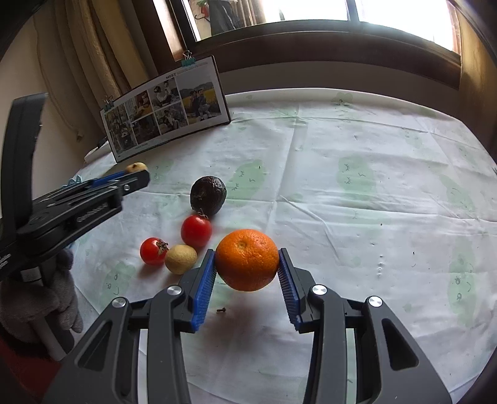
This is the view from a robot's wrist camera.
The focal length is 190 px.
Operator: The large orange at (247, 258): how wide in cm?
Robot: The large orange at (247, 258) has a width of 3.7 centimetres.
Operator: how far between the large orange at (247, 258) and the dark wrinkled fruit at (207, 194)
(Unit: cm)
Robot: Measured point to point, the large orange at (247, 258) and the dark wrinkled fruit at (207, 194) are 9.4 centimetres apart.
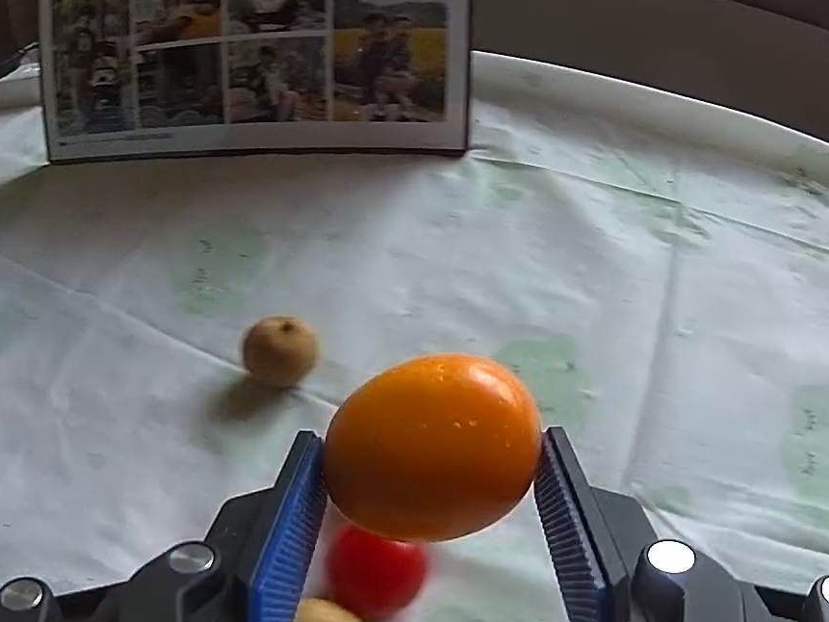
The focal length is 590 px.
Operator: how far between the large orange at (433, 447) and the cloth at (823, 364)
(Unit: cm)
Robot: Measured point to point, the large orange at (433, 447) and the cloth at (823, 364) are 20.7 centimetres apart.
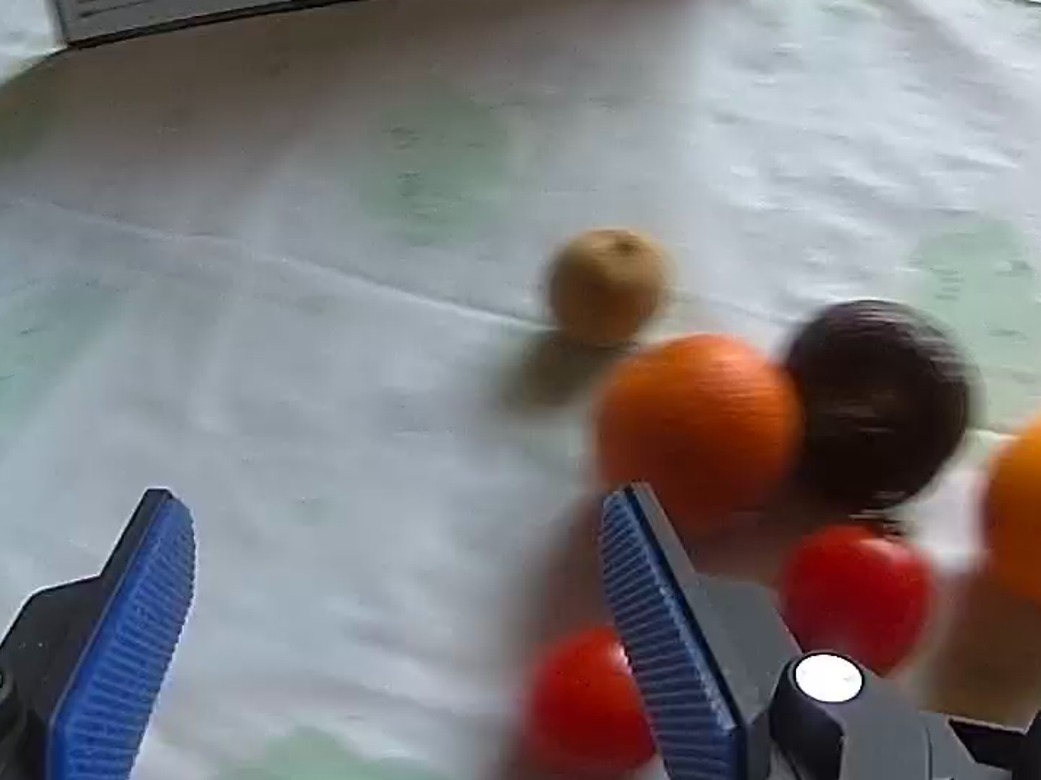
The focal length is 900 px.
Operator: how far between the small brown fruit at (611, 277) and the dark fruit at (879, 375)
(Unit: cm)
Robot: Measured point to point, the small brown fruit at (611, 277) and the dark fruit at (879, 375) are 6.1 centimetres apart.
